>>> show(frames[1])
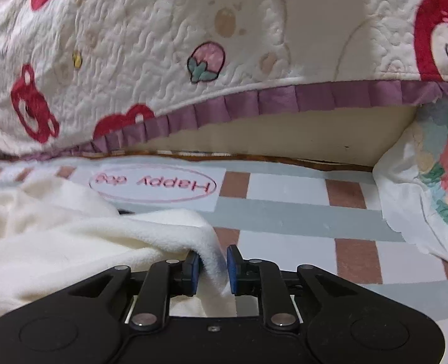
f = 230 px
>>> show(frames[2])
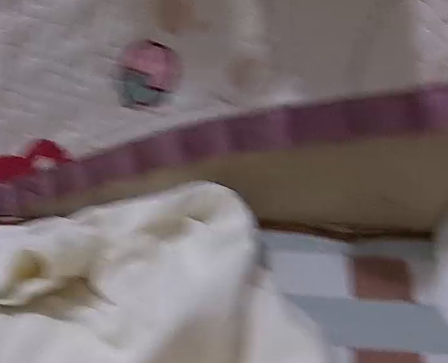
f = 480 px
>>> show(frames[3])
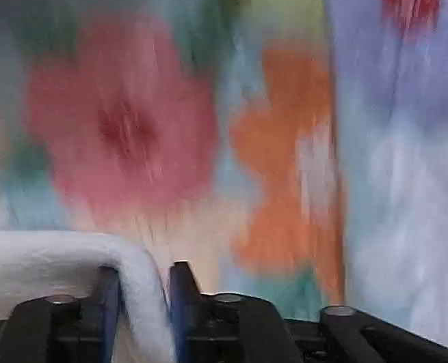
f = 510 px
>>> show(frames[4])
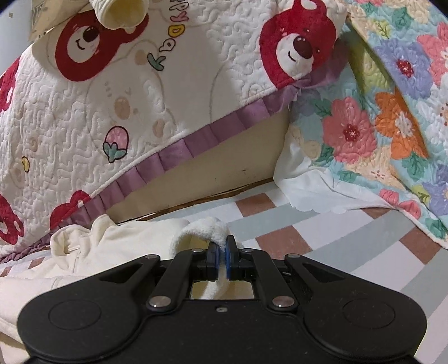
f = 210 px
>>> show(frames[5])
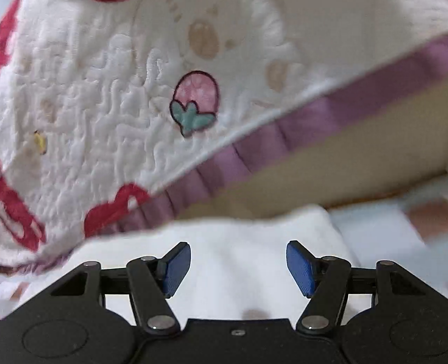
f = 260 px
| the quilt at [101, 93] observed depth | 306 mm |
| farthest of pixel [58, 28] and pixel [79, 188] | pixel [79, 188] |
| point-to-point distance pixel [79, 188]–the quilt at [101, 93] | 168 mm |
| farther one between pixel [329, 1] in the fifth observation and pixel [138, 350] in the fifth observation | pixel [329, 1] in the fifth observation |
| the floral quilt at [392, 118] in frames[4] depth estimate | 353 mm |
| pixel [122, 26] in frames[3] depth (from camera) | 332 mm |
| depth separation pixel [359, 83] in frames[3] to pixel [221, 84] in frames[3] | 107 mm |
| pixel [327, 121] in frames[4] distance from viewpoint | 412 mm |
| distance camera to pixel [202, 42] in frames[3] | 356 mm |
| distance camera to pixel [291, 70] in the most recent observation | 254 mm |
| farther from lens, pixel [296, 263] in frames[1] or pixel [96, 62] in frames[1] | pixel [96, 62] in frames[1] |
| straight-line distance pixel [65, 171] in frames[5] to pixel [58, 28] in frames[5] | 230 mm |
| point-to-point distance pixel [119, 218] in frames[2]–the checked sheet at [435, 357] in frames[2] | 350 mm |
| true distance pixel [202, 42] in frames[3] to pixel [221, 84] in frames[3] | 39 mm |
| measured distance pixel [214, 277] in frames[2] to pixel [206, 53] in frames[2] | 223 mm |
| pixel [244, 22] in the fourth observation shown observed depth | 331 mm |
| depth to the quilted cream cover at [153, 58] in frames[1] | 364 mm |
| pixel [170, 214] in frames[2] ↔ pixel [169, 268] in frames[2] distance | 70 mm |
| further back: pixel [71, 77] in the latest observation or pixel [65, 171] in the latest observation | pixel [65, 171] in the latest observation |
